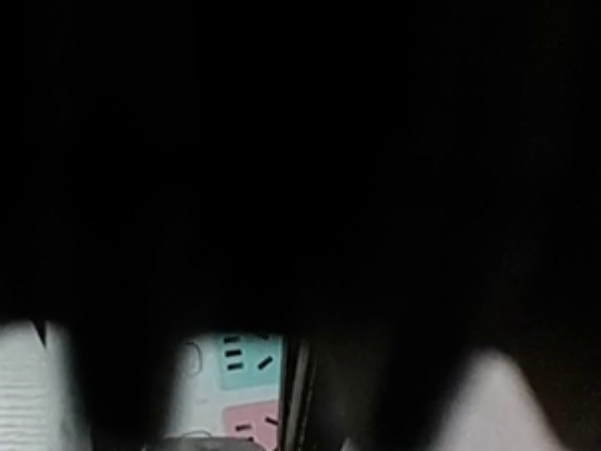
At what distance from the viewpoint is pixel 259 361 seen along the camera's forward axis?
0.319 meters

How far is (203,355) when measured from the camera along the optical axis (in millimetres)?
313

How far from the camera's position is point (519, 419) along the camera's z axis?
1.254 feet

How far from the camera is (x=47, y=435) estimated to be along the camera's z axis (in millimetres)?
315

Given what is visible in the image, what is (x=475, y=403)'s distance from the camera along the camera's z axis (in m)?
0.376

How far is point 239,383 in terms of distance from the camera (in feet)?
1.033
